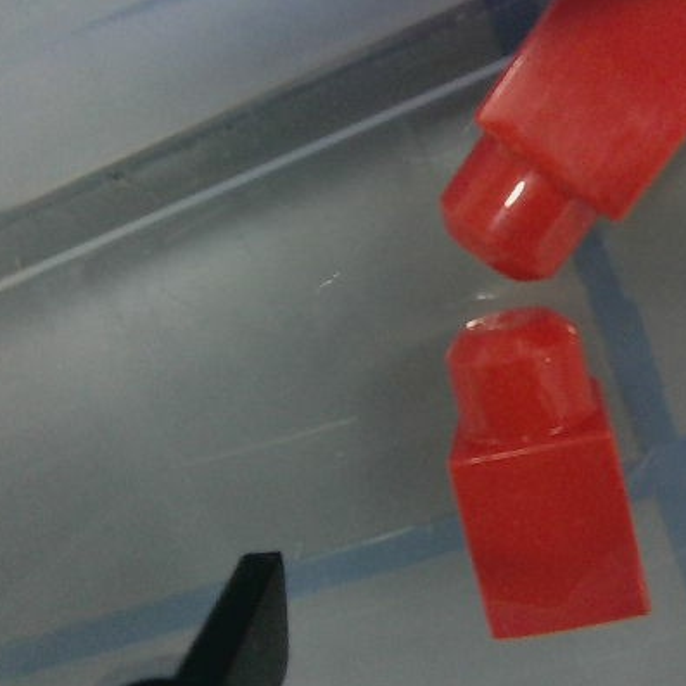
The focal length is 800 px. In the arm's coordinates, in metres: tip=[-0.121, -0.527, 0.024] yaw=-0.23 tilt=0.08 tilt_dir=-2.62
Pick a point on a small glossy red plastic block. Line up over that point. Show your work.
Small glossy red plastic block: pixel (536, 474)
Spot straight below the gripper: (524, 565)
Gap right in the image ≈ 0.003 m
Gap up in the image ≈ 0.024 m
Image right, in the arm's axes = (cos(yaw), sin(yaw)) = (cos(-0.23), sin(-0.23)) = (0.974, -0.228)
Image up, in the arm's axes = (-sin(yaw), cos(yaw)) = (0.228, 0.974)
Move = gap right × image right + gap up × image up = 0.003 × (0.974, -0.228) + 0.024 × (0.228, 0.974) = (0.008, 0.023) m
New position = tip + move = (-0.121, -0.527) + (0.008, 0.023) = (-0.113, -0.504) m
Length of the move = √(0.008² + 0.023²) = 0.024 m
Lined up to begin with (within 0.02 m)? 0.024 ≥ 0.02, so no
